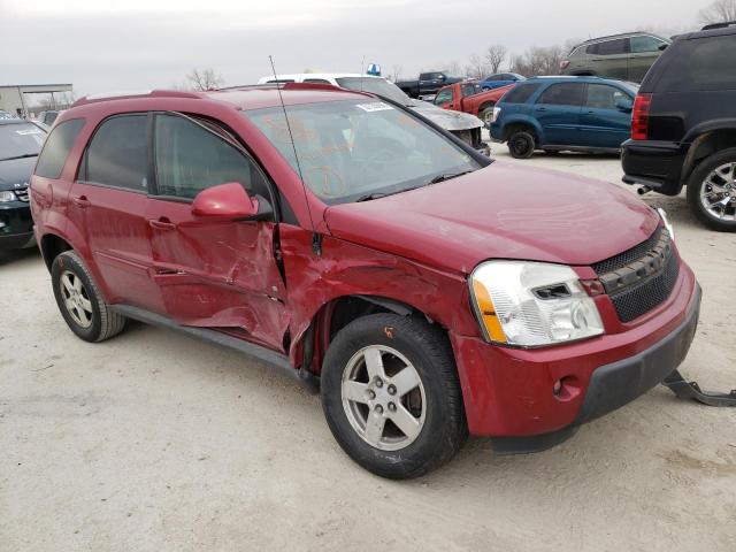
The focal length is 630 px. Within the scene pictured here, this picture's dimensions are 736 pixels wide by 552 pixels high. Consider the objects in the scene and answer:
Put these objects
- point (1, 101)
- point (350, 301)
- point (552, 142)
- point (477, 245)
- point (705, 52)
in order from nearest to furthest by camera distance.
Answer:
point (477, 245) < point (350, 301) < point (705, 52) < point (552, 142) < point (1, 101)

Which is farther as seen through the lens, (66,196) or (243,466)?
(66,196)

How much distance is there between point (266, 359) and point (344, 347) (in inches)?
24.7

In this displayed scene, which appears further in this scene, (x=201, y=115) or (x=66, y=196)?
(x=66, y=196)

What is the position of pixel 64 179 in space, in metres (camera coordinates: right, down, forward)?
(-2.06, -0.65, 4.29)

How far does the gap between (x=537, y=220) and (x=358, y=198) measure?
823 millimetres

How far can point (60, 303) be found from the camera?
4.75m

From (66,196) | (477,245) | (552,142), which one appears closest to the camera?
(477,245)

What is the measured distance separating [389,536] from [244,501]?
67 centimetres

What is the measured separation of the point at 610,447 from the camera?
2920 mm

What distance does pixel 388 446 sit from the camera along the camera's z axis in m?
2.75

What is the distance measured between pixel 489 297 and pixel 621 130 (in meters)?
9.80

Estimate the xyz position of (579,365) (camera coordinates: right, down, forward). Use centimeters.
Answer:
(76, 32, 227)

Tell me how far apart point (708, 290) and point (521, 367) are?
3.12 meters

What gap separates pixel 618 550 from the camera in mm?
2305

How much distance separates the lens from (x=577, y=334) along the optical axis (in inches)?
90.7

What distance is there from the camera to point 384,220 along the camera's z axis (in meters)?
2.62

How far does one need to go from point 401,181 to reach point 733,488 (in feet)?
6.53

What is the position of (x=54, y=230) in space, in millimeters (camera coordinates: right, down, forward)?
(-2200, -319, 4426)

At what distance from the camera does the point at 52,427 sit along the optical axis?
347cm

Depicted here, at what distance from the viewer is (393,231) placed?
2547 millimetres

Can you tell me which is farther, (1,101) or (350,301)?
(1,101)

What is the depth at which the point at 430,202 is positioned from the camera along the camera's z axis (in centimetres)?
284
